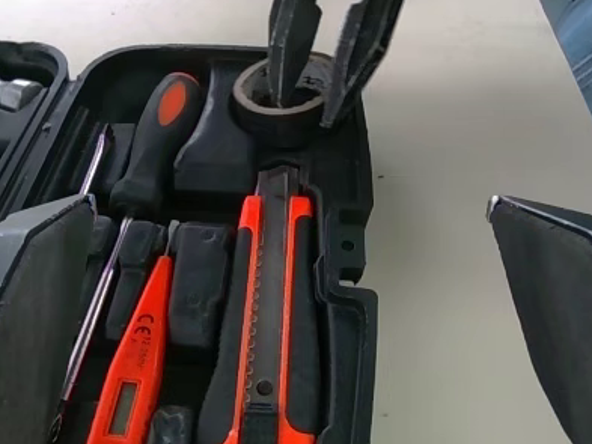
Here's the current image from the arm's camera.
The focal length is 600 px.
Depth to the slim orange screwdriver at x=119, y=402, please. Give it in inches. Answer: ~7.3 inches
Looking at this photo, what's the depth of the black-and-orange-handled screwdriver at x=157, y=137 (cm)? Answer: ~25.8 centimetres
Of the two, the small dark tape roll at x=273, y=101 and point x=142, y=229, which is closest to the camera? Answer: Point x=142, y=229
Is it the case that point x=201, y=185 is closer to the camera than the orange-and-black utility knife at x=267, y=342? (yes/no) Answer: No
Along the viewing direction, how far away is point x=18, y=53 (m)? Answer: ~0.305 metres
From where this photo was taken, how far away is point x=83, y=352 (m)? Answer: ~0.200 metres
